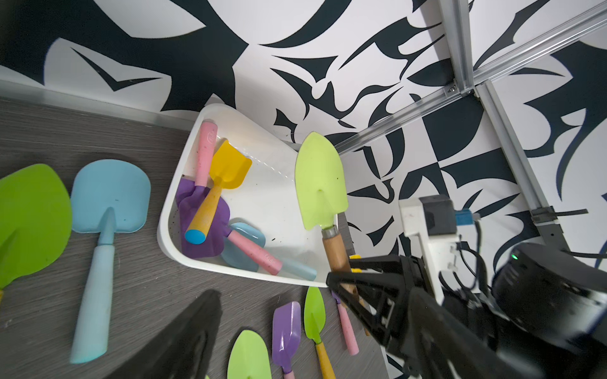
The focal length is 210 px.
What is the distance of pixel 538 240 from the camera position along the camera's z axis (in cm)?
47.0

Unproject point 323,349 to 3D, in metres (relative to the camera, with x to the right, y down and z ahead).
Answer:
(0.029, 0.324, 0.439)

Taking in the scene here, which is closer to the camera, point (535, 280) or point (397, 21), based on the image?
point (535, 280)

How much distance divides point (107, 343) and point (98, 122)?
0.827ft

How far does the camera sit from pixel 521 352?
0.590 ft

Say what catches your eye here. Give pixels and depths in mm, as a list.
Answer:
- yellow square-bladed shovel (226, 170): 381 mm

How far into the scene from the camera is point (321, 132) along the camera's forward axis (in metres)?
0.637

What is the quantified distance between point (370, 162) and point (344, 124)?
0.163 meters

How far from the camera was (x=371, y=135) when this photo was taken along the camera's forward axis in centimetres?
69.7

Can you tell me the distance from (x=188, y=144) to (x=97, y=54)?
0.134m

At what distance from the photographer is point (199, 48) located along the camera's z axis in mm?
287

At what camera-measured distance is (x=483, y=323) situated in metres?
0.191

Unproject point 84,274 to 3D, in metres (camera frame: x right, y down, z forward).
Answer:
(-0.248, 0.096, 0.233)

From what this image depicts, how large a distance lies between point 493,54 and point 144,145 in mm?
708

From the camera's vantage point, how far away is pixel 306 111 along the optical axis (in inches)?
20.10

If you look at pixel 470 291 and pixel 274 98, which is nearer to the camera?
pixel 470 291

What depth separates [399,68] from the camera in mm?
455

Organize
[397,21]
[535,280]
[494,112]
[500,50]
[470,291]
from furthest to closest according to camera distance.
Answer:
[494,112] > [500,50] > [397,21] > [470,291] > [535,280]
